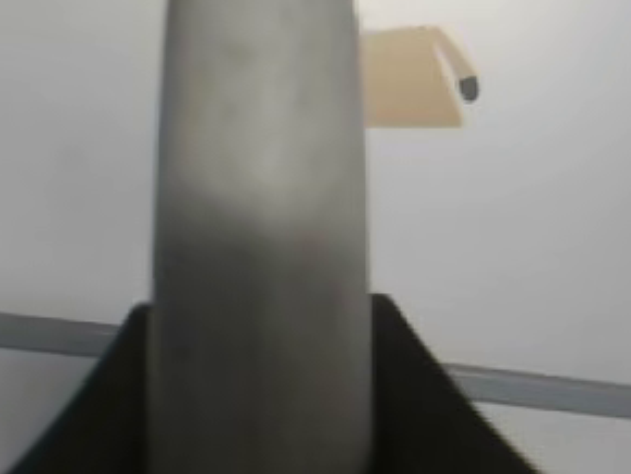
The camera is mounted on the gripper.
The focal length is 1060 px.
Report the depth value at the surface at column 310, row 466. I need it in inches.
approximately 3.5 inches
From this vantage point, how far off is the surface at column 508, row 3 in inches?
approximately 9.7 inches
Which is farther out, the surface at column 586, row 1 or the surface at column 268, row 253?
the surface at column 586, row 1
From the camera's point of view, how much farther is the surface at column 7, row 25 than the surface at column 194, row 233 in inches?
approximately 6.1 inches
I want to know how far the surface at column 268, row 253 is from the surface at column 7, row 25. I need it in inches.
approximately 7.0 inches
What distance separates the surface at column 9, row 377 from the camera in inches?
approximately 10.1 inches
